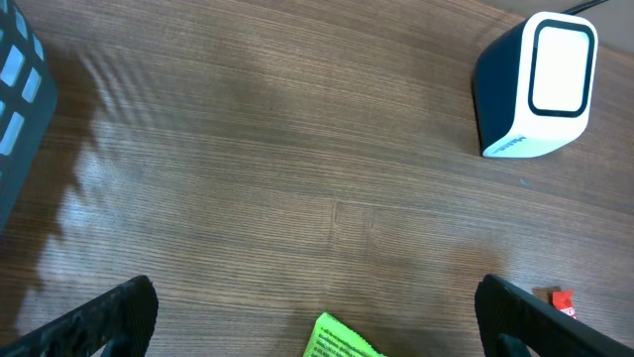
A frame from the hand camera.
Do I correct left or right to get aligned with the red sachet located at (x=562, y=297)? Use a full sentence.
For alignment with the red sachet located at (x=562, y=297), the direction of travel is right.
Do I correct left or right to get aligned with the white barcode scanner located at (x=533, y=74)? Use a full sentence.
For alignment with the white barcode scanner located at (x=533, y=74), the direction of travel is right.
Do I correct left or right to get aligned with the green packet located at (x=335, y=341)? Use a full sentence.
For alignment with the green packet located at (x=335, y=341), the direction of travel is right.
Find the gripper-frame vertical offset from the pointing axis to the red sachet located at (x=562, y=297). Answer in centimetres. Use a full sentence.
The up/down move of the end effector in its own frame that lines it up with the red sachet located at (x=562, y=297) is 18.4 cm down.
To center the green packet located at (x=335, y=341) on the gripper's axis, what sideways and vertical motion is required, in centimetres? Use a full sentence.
The in-plane displacement from the gripper axis to the green packet located at (x=335, y=341) amounts to 1.5 cm to the right and 16.2 cm down.
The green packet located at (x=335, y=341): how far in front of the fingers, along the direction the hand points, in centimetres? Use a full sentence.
The gripper's remaining advance to be level with the green packet located at (x=335, y=341) is 10.6 cm.
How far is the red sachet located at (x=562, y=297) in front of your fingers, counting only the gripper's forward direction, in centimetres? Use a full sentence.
Depth-wise, along the approach, the red sachet located at (x=562, y=297) lies in front of the fingers by 17.4 cm.
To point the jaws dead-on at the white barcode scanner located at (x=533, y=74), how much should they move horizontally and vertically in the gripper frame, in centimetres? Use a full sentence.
The sideways and vertical offset from the gripper's axis to the white barcode scanner located at (x=533, y=74) is 19.6 cm to the right and 3.0 cm up.
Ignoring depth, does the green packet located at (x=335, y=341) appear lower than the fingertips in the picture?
Yes.
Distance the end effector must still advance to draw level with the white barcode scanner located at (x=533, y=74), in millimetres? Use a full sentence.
Ignoring sideways offset, the white barcode scanner located at (x=533, y=74) is ahead of the fingertips along the approach axis by 232 mm.
